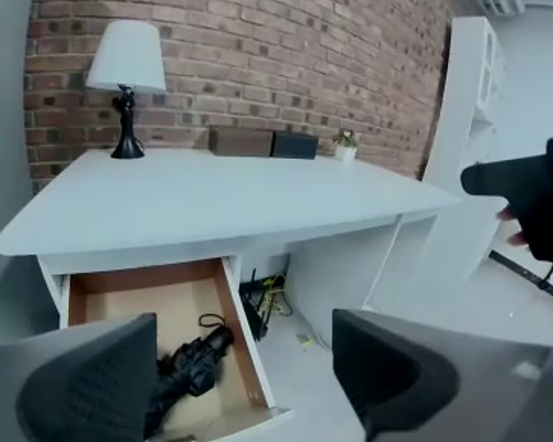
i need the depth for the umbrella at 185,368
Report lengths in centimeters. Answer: 32.5 centimeters
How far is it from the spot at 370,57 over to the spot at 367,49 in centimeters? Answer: 4.6 centimeters
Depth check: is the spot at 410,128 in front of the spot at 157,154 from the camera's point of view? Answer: no
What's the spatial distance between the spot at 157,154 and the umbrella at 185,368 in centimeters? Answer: 57.9 centimeters
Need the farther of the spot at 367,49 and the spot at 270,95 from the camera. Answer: the spot at 367,49
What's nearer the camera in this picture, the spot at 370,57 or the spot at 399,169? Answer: the spot at 370,57
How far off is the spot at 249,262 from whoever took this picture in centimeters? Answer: 107.1 centimeters
